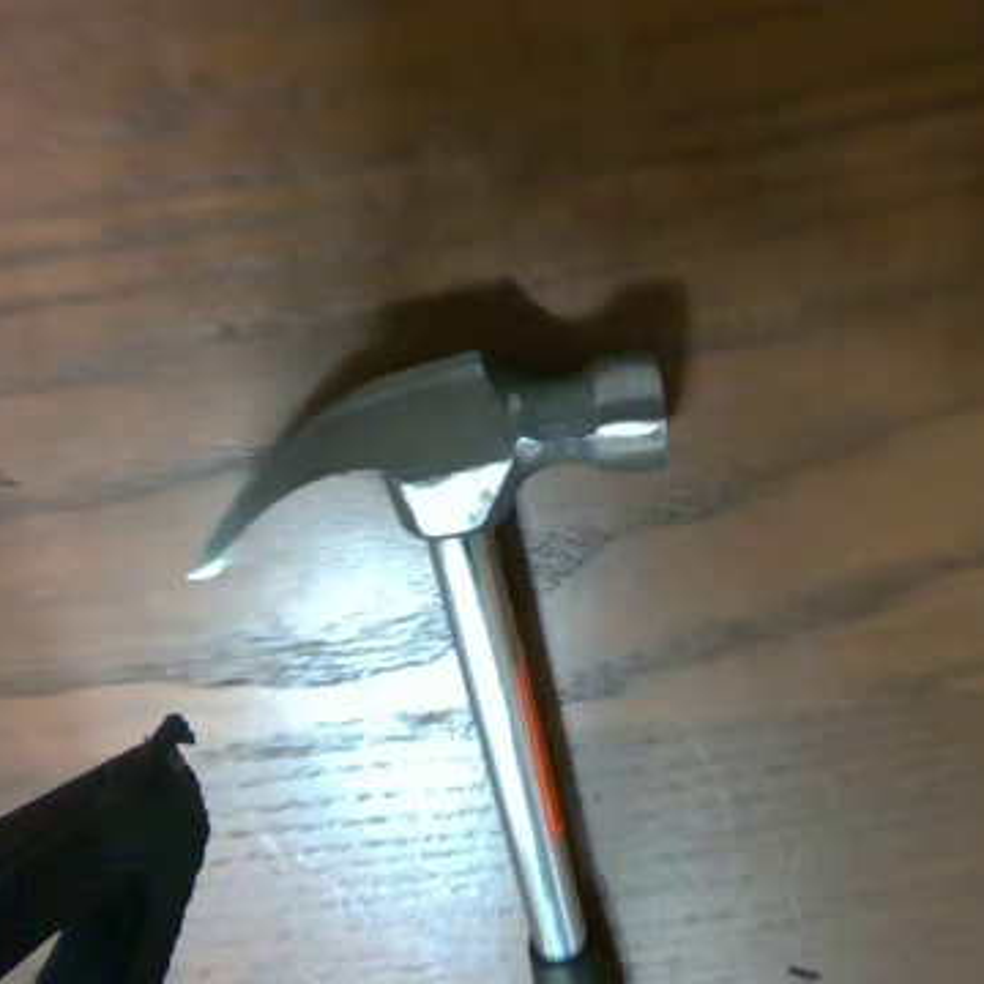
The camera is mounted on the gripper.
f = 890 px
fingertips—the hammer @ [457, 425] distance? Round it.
5 cm
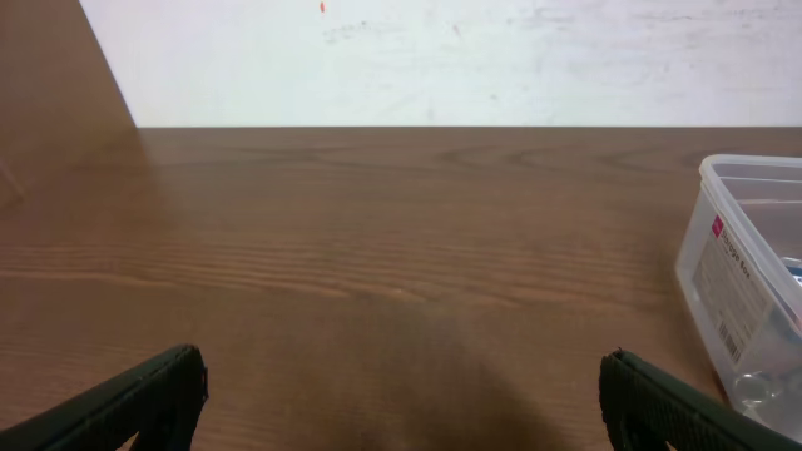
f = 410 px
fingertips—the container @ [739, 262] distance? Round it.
23 cm
